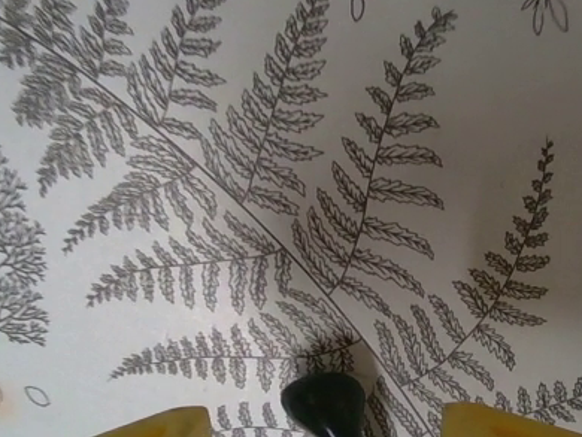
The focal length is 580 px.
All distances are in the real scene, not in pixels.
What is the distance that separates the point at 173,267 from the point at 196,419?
0.042 metres

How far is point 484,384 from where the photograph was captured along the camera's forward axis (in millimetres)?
115

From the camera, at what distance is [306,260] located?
0.115 metres

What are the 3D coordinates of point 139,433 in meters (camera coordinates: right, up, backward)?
(-0.021, -0.030, -0.082)

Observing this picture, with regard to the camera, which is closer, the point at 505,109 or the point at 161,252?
the point at 505,109

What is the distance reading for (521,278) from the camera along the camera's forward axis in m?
0.107

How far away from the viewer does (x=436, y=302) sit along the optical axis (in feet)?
0.367

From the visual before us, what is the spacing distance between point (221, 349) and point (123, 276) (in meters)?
0.026

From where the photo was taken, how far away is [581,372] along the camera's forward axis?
11.0 centimetres

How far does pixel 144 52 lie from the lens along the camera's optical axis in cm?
10.9

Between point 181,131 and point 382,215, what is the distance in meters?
0.041

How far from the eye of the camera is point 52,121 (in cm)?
11.7

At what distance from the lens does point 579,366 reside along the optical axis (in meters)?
0.110

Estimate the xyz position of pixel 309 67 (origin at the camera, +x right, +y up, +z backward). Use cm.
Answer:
(0.3, 2.7, -10.3)

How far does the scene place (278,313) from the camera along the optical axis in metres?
0.119

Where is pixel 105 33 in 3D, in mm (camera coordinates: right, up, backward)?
(-34, 34, -109)

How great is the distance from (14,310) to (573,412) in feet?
0.396

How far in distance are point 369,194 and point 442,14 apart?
0.034 m

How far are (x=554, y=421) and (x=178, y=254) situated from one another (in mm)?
83

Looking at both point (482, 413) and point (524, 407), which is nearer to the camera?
point (482, 413)
